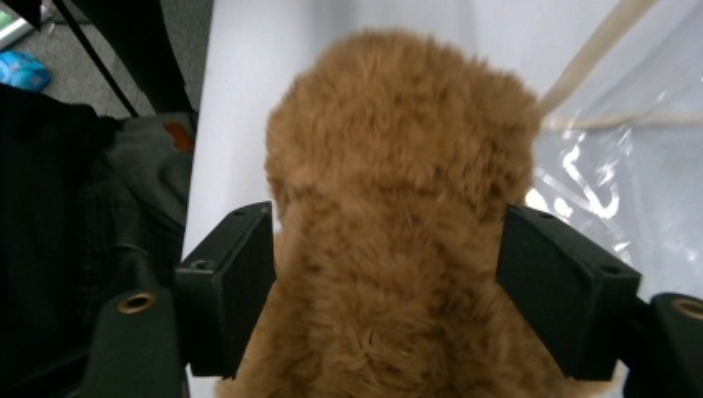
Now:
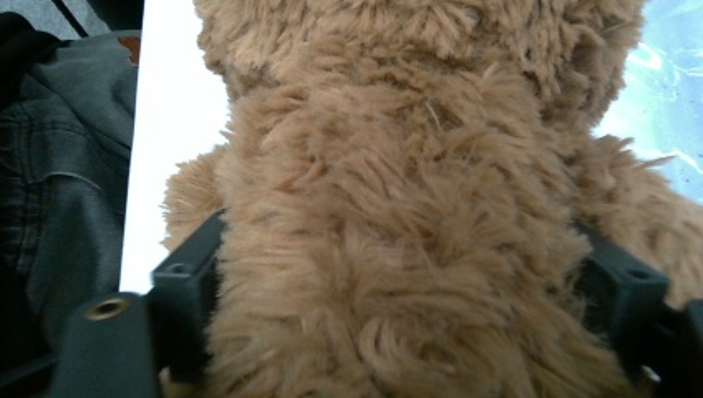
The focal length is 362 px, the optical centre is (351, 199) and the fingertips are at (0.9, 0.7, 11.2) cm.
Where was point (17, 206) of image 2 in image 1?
[87, 270]
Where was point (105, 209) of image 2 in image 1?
[151, 273]
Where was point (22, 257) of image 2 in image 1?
[87, 312]
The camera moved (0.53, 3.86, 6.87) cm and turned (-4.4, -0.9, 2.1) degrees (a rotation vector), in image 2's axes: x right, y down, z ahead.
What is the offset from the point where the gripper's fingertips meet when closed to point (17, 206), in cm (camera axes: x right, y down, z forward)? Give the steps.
Match in image 1: (87, 270)
Lens distortion: small
Without the rotation = (87, 270) rotated by (4.4, 0.9, -2.1) degrees = (101, 250)
Shift in x = 101 - 17 = 84 px
Pixels from centre = 101 - 351 = -250 px
Depth = (focal length * move right - pixels from centre * move ahead) / shift = (362 * 0.53 - (-250) * 6.87) / 84 = (191.86 - (-1717.5)) / 84 = 1909.36 / 84 = 22.7 cm
Right of the camera ~ -21.2 cm
Down from the camera ~ 0.5 cm
Offset = (right, down, depth) - fingertips = (-21.2, 0.5, 22.7) - (0.9, 0.7, 11.2) = (-22.1, -0.2, 11.5) cm
Between the fingers? no
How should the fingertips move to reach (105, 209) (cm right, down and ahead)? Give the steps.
Match in image 1: (151, 273)
Lens distortion: small
Without the rotation = (151, 273) rotated by (4.4, 0.9, -2.1) degrees = (163, 251)
Shift in x = 163 - 105 = 58 px
Pixels from centre = 163 - 351 = -188 px
Depth = (focal length * move right - pixels from centre * move ahead) / shift = (362 * 0.53 - (-188) * 6.87) / 58 = (191.86 - (-1291.56)) / 58 = 1483.42 / 58 = 25.6 cm
Right of the camera ~ -17.6 cm
Down from the camera ~ 0.8 cm
Offset = (right, down, depth) - fingertips = (-17.6, 0.8, 25.6) - (0.9, 0.7, 11.2) = (-18.5, 0.1, 14.4) cm
Between the fingers? no
